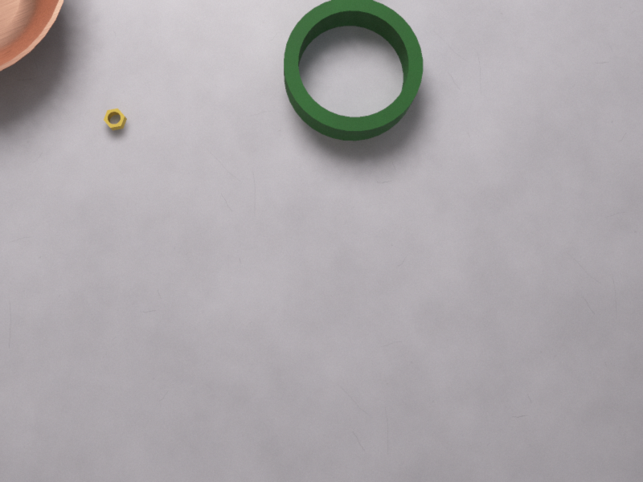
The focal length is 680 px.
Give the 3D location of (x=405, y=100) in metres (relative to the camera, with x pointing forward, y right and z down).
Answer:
(0.466, 0.057, -0.096)

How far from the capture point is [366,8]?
1.554ft

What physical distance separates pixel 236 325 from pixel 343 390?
8.4 centimetres

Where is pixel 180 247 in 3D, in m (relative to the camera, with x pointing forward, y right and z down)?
(0.470, -0.097, 0.004)

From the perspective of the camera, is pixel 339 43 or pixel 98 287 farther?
pixel 339 43

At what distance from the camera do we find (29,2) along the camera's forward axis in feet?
1.59

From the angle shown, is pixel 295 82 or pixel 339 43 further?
pixel 339 43

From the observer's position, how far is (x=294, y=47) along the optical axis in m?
0.47

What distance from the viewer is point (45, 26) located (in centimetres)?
44.6

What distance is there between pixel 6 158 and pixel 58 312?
0.372 feet

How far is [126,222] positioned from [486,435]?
28.5 cm

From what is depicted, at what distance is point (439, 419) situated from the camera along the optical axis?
1.521 ft

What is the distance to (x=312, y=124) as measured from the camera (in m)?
0.48

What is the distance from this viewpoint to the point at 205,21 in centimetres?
49.2

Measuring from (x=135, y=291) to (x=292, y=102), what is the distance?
0.554ft

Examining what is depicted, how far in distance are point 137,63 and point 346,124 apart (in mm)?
156

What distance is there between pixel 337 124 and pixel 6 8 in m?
0.25

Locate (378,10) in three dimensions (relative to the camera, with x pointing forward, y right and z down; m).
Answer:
(0.474, 0.039, -0.159)

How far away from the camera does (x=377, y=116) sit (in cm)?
46.4

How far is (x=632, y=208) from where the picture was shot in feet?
1.60
